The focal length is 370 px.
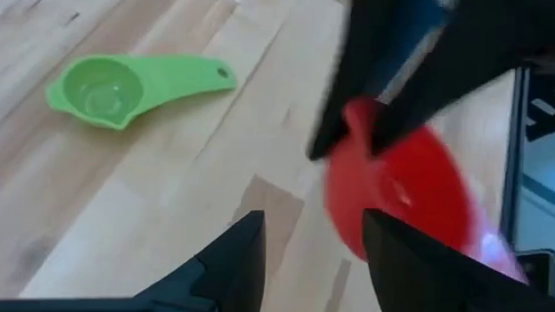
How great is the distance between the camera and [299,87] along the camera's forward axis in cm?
35.5

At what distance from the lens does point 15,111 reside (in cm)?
25.0

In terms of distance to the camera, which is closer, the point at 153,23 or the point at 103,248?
the point at 103,248

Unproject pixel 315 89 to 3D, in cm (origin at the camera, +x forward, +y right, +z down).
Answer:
(36.1, 3.7, -6.4)

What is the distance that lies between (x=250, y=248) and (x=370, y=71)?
8.6 cm

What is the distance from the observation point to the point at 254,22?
1.198 feet

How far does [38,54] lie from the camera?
0.273 metres

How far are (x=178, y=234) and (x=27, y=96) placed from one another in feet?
0.468

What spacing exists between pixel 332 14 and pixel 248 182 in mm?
230

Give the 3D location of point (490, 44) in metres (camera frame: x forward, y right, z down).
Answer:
(0.110, 0.064, -0.034)

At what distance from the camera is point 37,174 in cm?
24.0

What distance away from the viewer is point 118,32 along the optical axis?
12.03 inches

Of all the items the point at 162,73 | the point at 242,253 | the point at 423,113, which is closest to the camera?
the point at 242,253

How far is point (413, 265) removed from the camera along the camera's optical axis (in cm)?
7.4

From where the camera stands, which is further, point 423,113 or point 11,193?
point 11,193

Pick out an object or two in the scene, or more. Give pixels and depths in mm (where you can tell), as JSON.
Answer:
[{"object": "green cup", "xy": [129, 82], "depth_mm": 272}, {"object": "red cup", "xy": [402, 191]}]

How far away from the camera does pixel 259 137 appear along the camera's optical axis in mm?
317

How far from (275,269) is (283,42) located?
0.218 m
